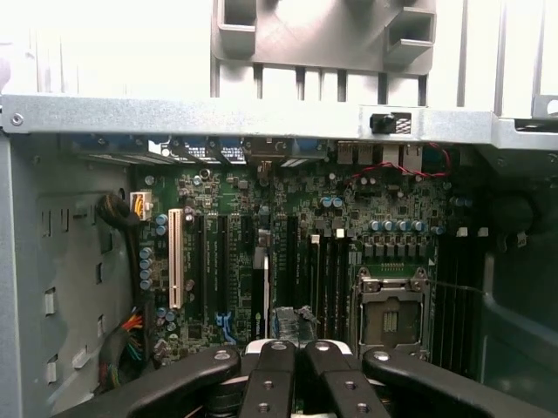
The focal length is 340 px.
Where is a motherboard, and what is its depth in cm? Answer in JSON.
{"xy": [336, 239], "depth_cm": 30.7}
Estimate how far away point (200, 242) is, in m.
0.30
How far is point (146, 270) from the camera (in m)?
0.30
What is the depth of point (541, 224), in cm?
26.4
